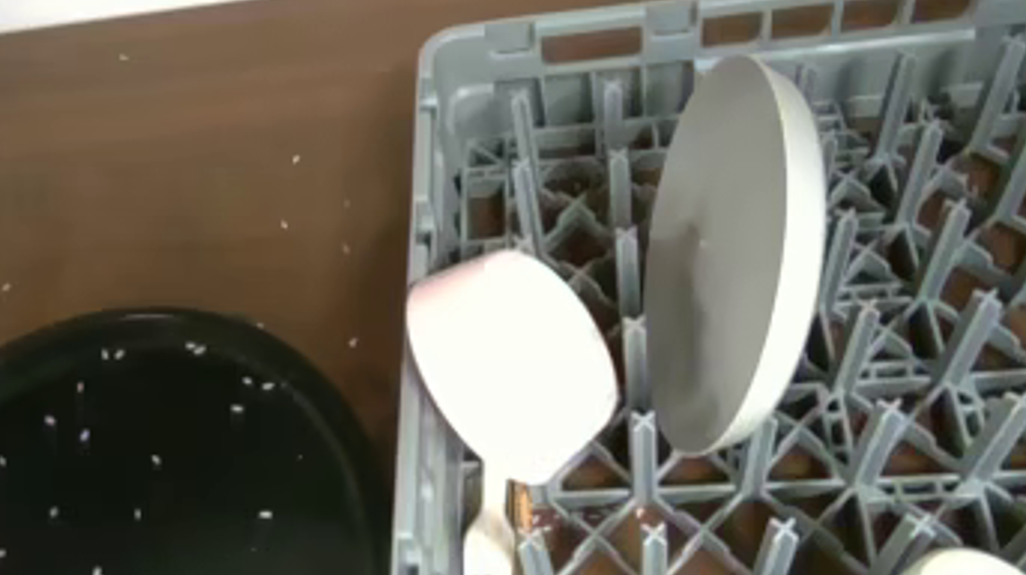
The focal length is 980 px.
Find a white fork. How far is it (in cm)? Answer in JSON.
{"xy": [486, 537], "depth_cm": 49.3}
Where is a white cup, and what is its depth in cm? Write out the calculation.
Position in the image: (507, 339)
Edge pixels: (455, 267), (574, 457)
Size in pixels = sqrt((574 - 455)^2 + (457 - 267)^2) = 224 px
Physical size: about 10.7 cm
Distance from the camera = focal length * physical size / size in pixels = 980 * 10.7 / 224 = 46.8 cm
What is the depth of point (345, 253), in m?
0.648
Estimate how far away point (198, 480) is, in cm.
56.8
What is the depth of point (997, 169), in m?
0.577
